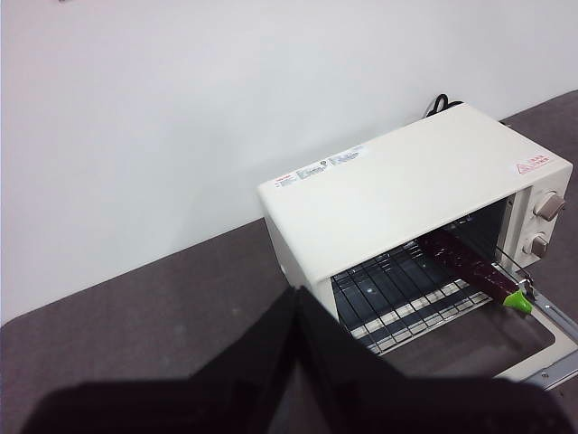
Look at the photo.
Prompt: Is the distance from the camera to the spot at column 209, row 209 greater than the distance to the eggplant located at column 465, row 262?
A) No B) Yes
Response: B)

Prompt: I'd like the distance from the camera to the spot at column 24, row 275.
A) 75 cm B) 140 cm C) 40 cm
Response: A)

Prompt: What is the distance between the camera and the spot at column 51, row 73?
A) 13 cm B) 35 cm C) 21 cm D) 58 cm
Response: D)

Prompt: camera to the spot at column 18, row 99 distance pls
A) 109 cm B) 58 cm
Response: B)

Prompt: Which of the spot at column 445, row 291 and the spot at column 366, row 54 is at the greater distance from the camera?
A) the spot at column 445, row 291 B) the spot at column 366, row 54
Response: B)

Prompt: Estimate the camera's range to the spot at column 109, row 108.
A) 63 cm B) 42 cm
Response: A)

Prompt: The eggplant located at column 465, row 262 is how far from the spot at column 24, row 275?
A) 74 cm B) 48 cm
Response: A)

